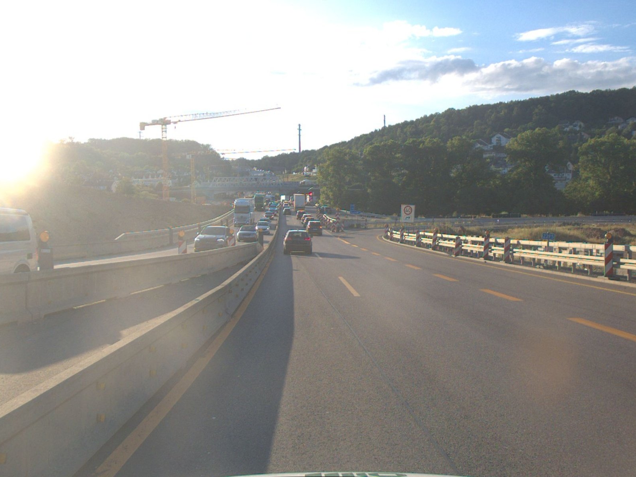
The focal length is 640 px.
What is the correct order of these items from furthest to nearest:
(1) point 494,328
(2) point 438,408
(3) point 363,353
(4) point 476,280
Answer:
(4) point 476,280 → (1) point 494,328 → (3) point 363,353 → (2) point 438,408

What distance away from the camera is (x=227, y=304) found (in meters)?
11.4

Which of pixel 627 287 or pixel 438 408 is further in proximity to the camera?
pixel 627 287

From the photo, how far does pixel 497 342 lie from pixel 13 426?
7.28 m

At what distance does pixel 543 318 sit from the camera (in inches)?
467

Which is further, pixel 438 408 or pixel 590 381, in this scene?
pixel 590 381

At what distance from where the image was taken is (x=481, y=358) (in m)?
8.08

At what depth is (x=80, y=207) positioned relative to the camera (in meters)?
54.5

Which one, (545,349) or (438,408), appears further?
(545,349)

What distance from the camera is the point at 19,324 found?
34.9 ft

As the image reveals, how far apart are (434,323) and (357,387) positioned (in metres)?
5.00

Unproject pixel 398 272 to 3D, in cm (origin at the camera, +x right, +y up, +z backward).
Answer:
(303, -123, -2429)

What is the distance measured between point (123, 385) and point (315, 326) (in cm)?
581

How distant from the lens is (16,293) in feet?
35.0

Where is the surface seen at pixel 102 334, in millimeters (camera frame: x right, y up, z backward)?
(-3269, -1388, -9757)

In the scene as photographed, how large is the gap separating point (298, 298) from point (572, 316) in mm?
6094

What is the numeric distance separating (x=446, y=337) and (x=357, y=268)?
17.1m

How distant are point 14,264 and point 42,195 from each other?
36460 millimetres

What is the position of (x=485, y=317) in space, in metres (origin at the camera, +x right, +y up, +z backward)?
(3.13, -1.39, -11.98)

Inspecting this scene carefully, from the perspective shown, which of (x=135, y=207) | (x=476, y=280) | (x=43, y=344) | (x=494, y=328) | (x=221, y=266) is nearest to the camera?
(x=43, y=344)

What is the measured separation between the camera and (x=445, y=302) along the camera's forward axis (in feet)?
47.8

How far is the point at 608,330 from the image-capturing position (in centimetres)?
1032

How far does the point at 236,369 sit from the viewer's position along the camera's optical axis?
744 cm
